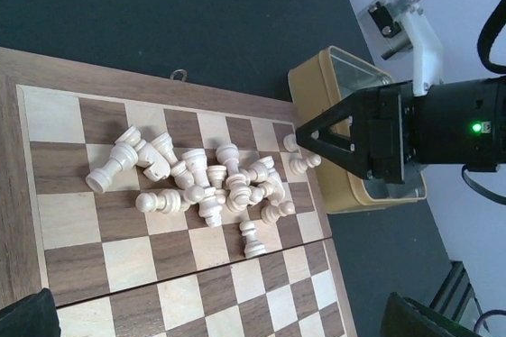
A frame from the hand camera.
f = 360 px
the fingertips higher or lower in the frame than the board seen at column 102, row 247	Lower.
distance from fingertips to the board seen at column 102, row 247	12.3 centimeters.
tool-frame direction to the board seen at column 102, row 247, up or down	Down.
